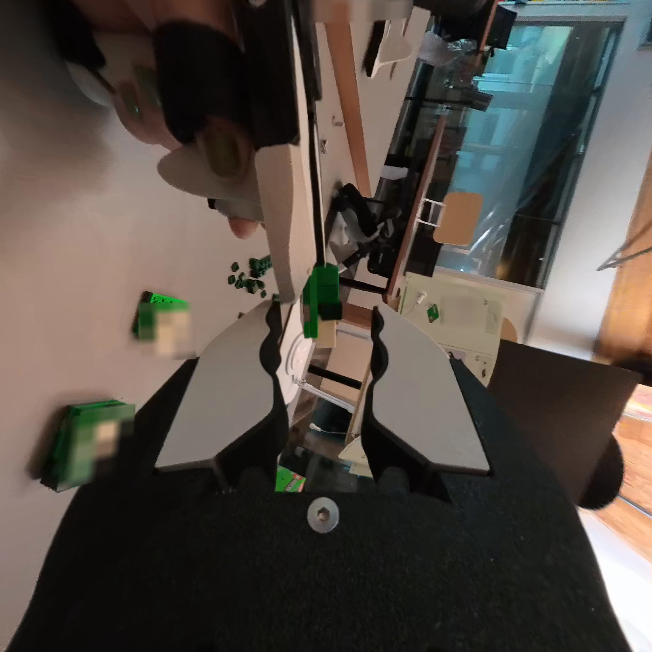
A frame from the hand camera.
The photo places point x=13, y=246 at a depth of 13 cm.
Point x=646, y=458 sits 268 cm from the camera.
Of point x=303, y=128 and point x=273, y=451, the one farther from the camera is point x=303, y=128.
